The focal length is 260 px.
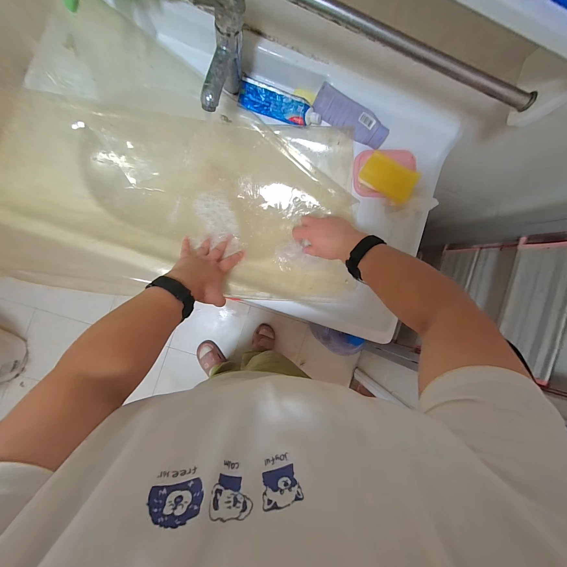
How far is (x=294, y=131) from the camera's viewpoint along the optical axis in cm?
53.2

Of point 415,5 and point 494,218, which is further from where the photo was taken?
point 494,218

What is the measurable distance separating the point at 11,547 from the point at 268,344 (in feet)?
3.681

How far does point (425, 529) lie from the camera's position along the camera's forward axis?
0.467ft

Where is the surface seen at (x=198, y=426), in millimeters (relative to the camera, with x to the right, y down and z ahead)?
(-71, 120, 216)

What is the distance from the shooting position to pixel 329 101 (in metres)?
0.499

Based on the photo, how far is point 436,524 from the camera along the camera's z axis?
0.142 metres

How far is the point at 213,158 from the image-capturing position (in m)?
0.510

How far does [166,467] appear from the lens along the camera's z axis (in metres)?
0.181

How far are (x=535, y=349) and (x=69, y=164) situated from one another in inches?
38.86

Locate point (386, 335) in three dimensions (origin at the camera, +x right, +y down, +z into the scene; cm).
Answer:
(21.8, 10.9, 54.3)

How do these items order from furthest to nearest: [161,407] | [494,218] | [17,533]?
[494,218], [161,407], [17,533]

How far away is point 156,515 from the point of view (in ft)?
0.499

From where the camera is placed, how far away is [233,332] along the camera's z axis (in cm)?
124.8

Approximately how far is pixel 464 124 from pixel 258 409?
2.096ft

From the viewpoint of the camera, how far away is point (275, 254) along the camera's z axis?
1.747ft

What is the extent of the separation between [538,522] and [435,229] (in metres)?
0.980

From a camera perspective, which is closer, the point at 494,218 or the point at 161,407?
the point at 161,407

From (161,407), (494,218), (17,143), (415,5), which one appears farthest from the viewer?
(494,218)

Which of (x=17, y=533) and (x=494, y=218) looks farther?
(x=494, y=218)

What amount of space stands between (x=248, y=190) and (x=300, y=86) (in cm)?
23.1

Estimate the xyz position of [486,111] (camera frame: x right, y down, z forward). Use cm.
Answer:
(37.3, -31.7, 47.2)

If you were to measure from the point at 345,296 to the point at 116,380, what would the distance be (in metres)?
0.427
